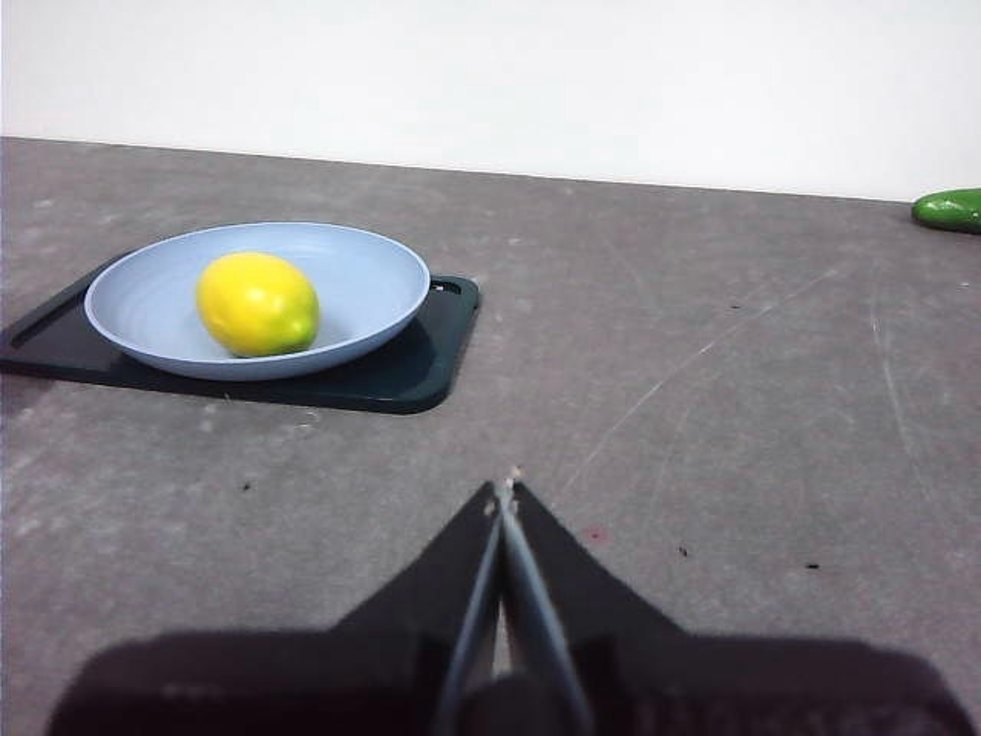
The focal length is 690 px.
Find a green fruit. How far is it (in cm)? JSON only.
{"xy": [948, 210], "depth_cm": 63.9}
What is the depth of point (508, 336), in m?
0.45
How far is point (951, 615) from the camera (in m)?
0.27
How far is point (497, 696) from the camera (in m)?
0.09
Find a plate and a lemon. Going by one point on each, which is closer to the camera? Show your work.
Plate: at (370, 282), depth ≈ 47.4 cm
Lemon: at (256, 299), depth ≈ 36.7 cm
Comparison: 36.7 < 47.4
Closer: lemon
